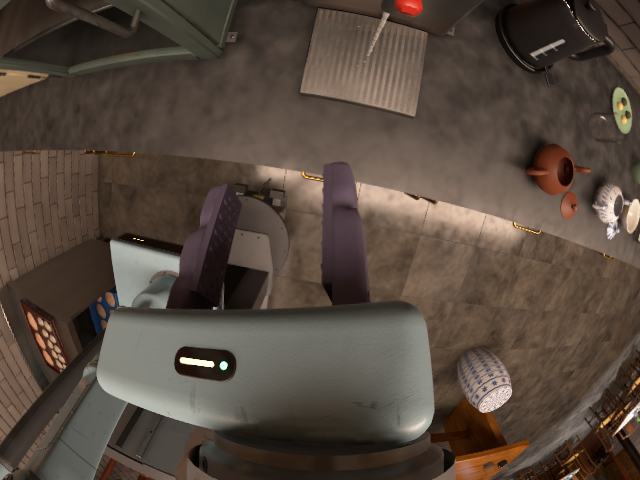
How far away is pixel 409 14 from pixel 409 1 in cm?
1.2

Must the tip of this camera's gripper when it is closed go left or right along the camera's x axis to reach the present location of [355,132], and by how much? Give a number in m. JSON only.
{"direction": "right", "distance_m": 0.064}

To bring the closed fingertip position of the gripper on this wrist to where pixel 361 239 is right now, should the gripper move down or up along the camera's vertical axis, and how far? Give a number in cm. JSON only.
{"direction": "down", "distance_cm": 2.7}

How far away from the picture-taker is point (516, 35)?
333mm

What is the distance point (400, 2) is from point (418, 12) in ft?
0.052

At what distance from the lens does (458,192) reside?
1.640 feet

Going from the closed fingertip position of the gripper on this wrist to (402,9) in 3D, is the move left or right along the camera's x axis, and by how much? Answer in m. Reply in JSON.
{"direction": "right", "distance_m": 0.058}

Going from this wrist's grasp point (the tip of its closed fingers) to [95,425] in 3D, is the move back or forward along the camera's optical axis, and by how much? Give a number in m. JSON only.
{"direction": "forward", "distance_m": 0.085}

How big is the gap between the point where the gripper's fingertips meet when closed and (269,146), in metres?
0.410

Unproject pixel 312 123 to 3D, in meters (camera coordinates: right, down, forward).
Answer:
(-0.014, -0.217, 0.469)

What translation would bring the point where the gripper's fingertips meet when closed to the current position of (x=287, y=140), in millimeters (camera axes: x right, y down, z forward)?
(-64, -160, 364)

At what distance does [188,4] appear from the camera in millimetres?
250

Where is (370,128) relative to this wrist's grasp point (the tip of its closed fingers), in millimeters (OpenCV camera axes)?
(92, -182, 353)

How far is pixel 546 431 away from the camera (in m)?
2.352

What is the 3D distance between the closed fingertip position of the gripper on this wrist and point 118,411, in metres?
0.428

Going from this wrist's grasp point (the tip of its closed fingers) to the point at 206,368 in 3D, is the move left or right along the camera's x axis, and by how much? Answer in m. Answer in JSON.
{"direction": "left", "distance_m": 0.030}

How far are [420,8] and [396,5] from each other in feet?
0.059

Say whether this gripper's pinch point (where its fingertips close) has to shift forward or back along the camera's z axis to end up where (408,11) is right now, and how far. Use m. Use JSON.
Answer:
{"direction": "forward", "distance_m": 0.023}

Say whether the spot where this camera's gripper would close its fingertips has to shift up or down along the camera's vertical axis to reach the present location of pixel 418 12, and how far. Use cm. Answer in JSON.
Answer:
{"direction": "up", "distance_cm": 14.1}

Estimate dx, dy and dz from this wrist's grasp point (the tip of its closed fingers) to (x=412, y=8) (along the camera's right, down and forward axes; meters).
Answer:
(0.064, -0.140, 0.019)
